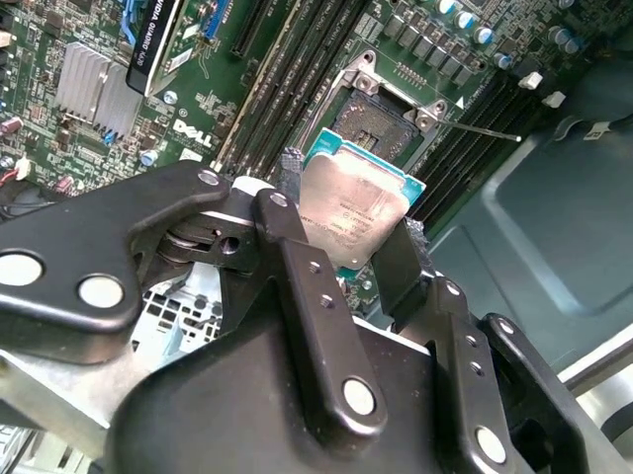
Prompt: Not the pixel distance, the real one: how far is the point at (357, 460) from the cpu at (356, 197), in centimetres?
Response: ~9.6 cm

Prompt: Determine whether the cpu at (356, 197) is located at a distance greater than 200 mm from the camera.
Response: no

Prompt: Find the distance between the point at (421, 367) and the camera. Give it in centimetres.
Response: It's about 8.6 cm away.

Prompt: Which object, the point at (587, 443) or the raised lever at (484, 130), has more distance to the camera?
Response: That's the raised lever at (484, 130).

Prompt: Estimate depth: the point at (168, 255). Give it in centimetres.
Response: Roughly 9.9 cm.

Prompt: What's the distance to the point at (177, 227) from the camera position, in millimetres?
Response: Its depth is about 97 mm.

